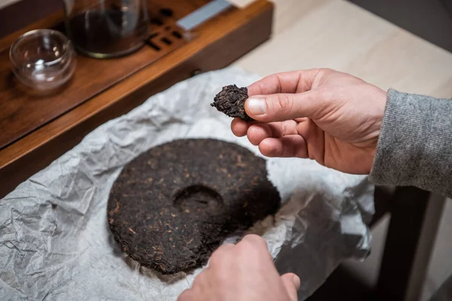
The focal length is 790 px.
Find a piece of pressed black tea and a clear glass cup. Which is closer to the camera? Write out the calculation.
Piece of pressed black tea: at (232, 101), depth ≈ 75.2 cm
Clear glass cup: at (43, 59), depth ≈ 86.0 cm
Comparison: 75.2 < 86.0
Closer: piece of pressed black tea
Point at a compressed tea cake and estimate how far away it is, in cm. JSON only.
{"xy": [187, 201], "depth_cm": 80.2}
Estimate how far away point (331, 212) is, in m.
0.791
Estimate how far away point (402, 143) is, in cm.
73.3
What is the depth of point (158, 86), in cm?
87.7
